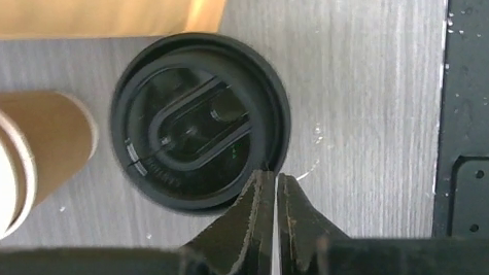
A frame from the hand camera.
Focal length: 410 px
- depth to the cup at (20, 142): 21 cm
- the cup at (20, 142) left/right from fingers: left: 13 cm
